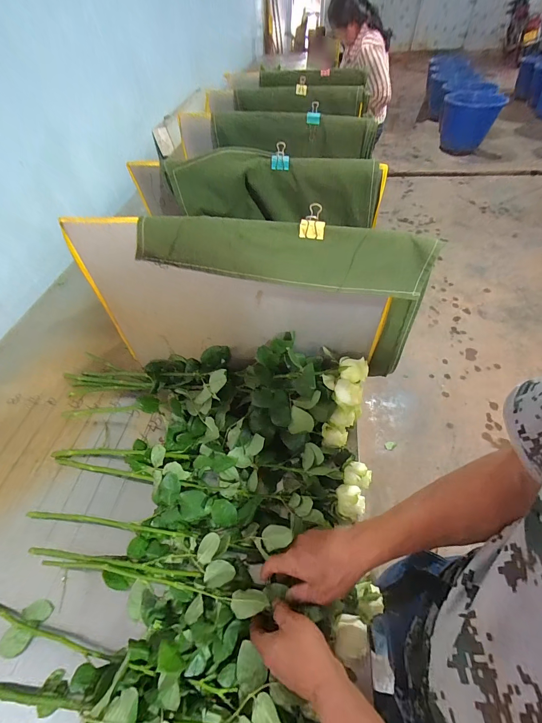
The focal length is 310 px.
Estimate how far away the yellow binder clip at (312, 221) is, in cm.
42.7
